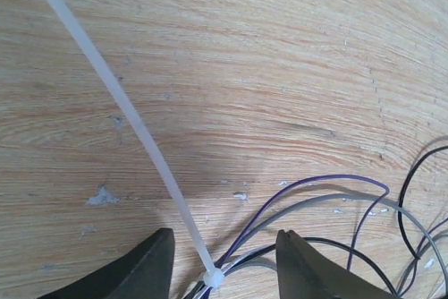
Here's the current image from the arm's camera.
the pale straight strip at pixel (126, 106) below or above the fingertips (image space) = above
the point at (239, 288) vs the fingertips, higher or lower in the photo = lower
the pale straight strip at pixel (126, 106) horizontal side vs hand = left
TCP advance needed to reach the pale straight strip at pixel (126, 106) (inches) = 1.2
